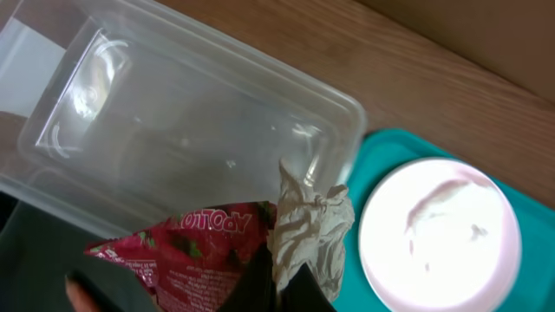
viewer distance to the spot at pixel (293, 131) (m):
0.33
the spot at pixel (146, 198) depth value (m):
0.32
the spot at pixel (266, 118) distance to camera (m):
0.33
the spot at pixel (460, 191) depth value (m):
0.33
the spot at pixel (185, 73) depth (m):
0.33
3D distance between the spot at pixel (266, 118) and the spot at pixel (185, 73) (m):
0.11
